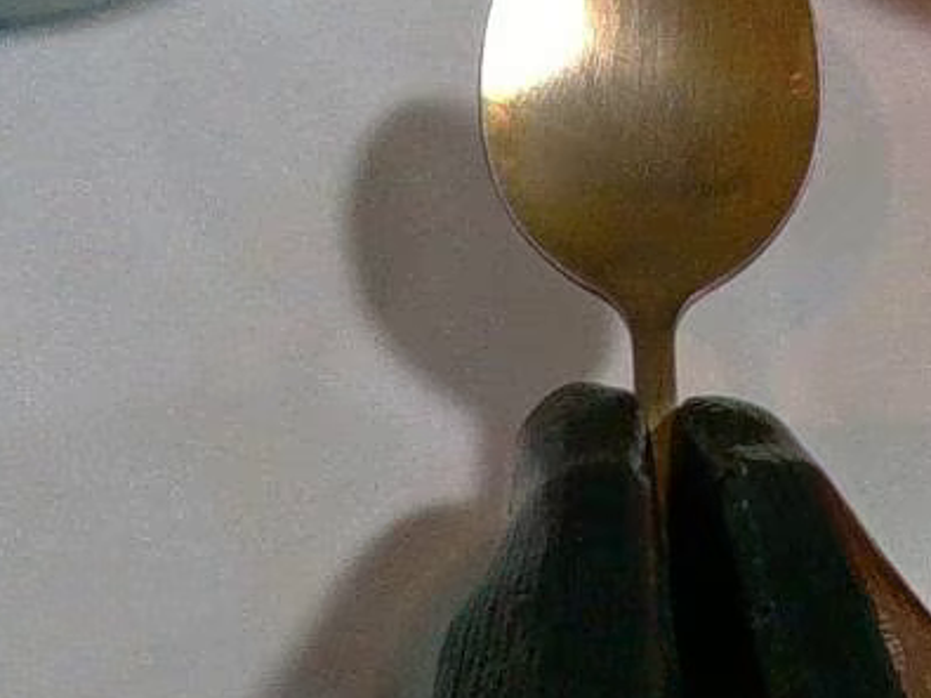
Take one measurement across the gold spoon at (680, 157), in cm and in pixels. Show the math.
Actual size ≈ 4.1 cm
Endpoints: (482, 69), (788, 206)
Size in the image = √((788 - 482)² + (206 - 69)²) = 335 px
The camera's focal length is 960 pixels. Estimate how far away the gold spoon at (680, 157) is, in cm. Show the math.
Distance from the camera = focal length · actual size / size in the image = 960 · 4.1 / 335 = 11.7 cm
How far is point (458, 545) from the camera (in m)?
0.111
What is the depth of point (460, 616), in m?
0.075
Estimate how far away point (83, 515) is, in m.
0.112
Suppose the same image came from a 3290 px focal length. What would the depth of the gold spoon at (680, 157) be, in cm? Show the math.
Distance from the camera = focal length · actual size / size in the image = 3290 · 4.1 / 335 = 40.3 cm
